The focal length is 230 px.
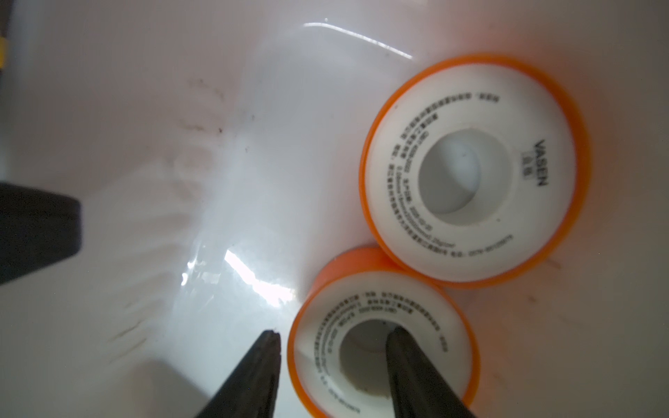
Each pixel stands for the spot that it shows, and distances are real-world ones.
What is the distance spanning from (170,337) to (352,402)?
10.3 cm

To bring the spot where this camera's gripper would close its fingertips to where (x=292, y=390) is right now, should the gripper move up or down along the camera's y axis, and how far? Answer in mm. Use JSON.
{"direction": "down", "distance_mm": 39}

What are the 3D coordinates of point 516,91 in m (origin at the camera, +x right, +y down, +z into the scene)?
(0.058, -0.034, 0.074)

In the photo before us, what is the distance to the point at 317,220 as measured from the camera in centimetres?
11.1

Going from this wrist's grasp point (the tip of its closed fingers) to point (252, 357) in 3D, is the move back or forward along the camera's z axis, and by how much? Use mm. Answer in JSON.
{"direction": "back", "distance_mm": 20}

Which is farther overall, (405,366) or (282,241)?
(282,241)

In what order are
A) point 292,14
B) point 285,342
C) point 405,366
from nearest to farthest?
1. point 405,366
2. point 292,14
3. point 285,342

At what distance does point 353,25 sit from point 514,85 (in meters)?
0.064

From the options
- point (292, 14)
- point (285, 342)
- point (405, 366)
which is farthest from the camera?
point (285, 342)

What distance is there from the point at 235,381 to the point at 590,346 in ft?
0.499

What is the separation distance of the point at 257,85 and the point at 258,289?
9.1 centimetres

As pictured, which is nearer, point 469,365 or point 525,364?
point 469,365

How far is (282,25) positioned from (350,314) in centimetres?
11.5

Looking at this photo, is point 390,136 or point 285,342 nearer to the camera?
point 390,136

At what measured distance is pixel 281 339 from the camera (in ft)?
0.397

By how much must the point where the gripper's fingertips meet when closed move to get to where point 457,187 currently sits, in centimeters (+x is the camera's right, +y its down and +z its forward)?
(5.2, -5.9, 0.4)

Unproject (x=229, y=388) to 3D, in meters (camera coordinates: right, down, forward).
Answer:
(-0.028, 0.046, 0.064)

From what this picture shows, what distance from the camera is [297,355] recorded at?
0.301 feet

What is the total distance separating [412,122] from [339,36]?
5.0 cm

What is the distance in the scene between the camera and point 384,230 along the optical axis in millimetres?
84

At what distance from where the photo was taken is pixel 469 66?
2.92 inches

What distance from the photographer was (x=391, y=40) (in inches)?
3.78

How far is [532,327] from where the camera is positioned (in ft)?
0.358

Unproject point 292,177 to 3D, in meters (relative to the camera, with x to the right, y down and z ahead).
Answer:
(-0.019, -0.013, 0.109)

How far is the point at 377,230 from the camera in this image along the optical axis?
8.4cm

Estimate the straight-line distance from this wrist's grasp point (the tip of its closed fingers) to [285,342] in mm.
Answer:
39

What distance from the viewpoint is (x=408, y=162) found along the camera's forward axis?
0.268 feet
